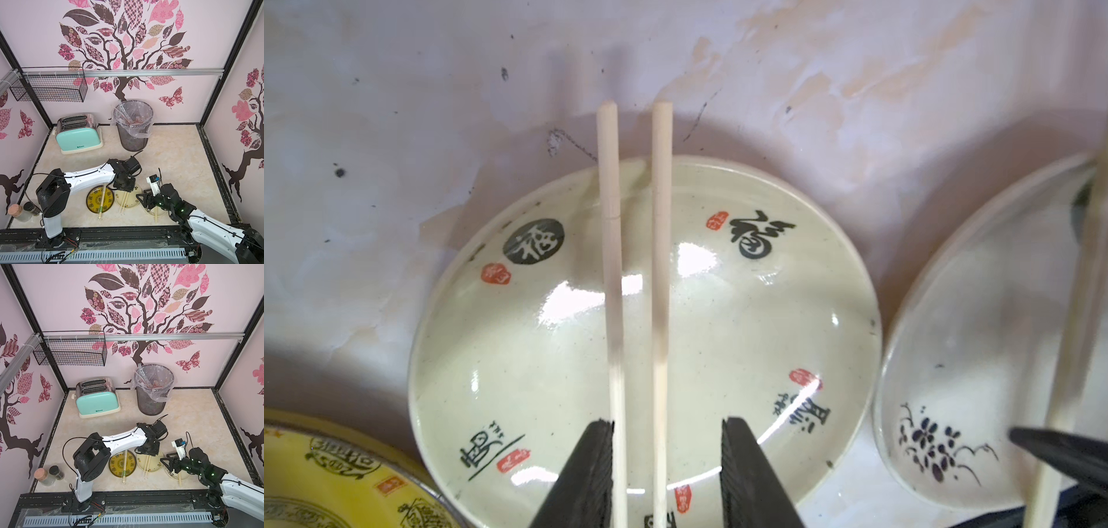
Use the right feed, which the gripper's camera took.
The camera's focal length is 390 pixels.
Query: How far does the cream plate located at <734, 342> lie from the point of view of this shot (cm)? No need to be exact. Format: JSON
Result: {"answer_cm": 15}
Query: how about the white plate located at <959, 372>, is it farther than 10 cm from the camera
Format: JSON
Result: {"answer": true}
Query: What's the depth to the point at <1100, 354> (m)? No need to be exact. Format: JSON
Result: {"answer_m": 0.19}
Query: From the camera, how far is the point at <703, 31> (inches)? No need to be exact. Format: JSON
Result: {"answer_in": 4}
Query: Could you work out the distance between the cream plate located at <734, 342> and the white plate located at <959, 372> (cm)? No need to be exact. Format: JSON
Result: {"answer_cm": 10}
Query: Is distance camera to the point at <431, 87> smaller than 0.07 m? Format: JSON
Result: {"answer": false}
